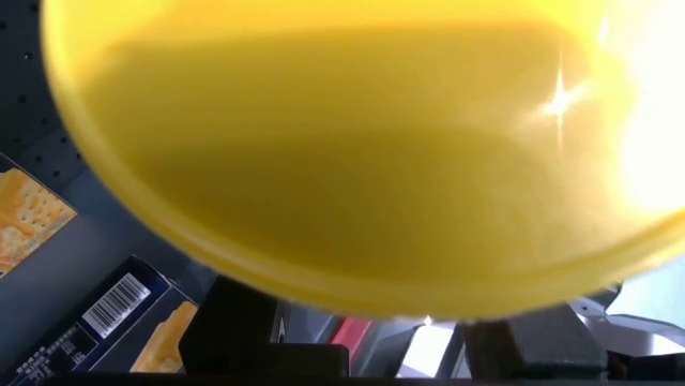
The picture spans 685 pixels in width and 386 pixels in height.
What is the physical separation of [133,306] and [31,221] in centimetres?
16.0

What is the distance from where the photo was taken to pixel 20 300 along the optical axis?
284 mm

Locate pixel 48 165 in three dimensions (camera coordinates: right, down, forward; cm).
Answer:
(-26.6, -2.9, 31.3)

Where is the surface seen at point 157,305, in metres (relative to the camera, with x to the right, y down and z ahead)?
(-0.112, 0.065, 0.211)

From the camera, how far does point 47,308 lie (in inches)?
11.31

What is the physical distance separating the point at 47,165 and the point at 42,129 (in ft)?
0.11

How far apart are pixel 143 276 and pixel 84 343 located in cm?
4.5

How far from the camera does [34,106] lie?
0.29 metres

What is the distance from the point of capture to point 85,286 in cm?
29.6

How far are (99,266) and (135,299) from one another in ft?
0.44

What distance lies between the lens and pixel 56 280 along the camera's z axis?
0.29 m

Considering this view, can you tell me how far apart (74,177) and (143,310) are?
0.20 metres

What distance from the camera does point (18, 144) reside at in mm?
290

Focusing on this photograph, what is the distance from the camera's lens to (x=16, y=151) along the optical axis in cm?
29.1

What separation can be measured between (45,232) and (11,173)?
63 millimetres

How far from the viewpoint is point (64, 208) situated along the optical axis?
0.30 m

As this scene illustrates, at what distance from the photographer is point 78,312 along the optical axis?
19.9cm

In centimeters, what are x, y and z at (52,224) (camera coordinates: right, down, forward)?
(-25.0, 2.3, 29.9)
